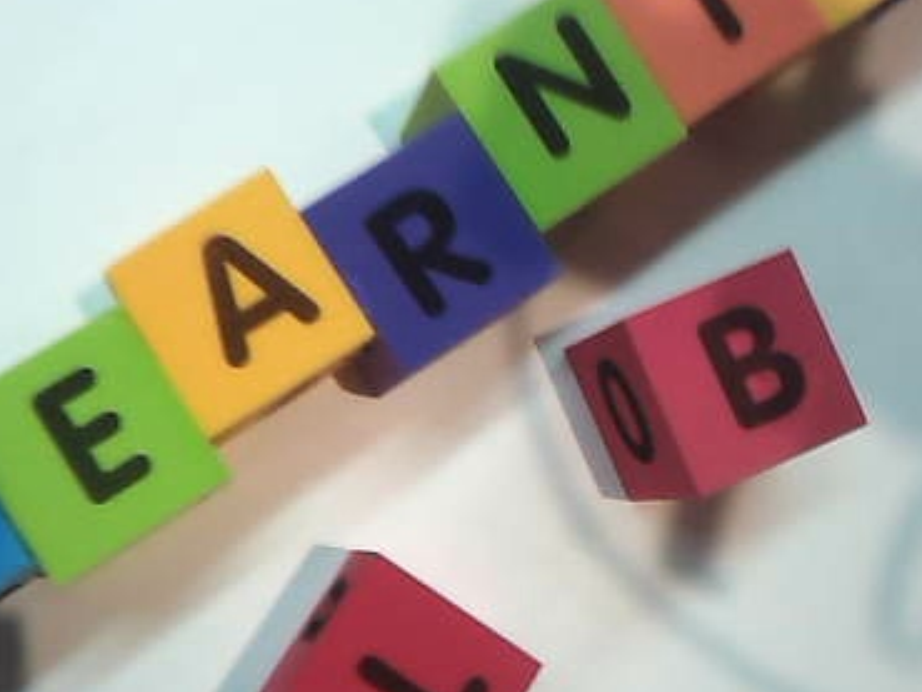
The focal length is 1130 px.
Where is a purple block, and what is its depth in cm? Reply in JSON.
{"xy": [428, 236], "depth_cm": 28.8}
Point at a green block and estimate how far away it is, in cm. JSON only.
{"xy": [83, 440], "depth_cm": 27.2}
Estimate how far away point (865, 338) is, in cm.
35.6
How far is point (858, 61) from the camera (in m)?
0.364
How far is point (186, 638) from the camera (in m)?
0.321
